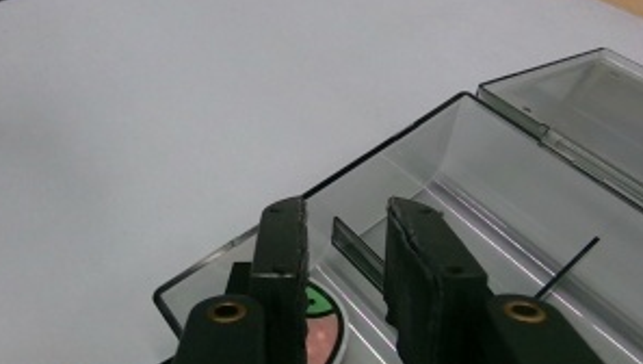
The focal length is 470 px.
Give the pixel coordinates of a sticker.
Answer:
(312,362)

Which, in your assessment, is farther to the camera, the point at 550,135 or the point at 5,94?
the point at 5,94

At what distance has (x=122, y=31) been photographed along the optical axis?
0.269 metres

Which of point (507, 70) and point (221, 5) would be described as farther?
point (221, 5)

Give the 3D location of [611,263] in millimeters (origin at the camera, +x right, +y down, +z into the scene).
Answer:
(94, 27, 155)

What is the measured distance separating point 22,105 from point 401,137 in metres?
0.192

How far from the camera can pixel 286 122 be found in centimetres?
22.2

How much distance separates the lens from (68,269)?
171 mm

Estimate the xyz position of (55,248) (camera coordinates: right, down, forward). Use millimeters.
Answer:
(-103, 26, 177)

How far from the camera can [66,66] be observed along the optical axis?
24.9cm

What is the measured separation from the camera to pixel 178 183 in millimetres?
198

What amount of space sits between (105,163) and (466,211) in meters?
0.155

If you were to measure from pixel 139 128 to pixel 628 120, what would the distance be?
0.738ft

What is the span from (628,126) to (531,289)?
10.3cm

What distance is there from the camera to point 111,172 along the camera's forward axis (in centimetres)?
20.2

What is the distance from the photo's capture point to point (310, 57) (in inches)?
9.96

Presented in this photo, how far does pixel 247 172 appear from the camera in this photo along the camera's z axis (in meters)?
0.203
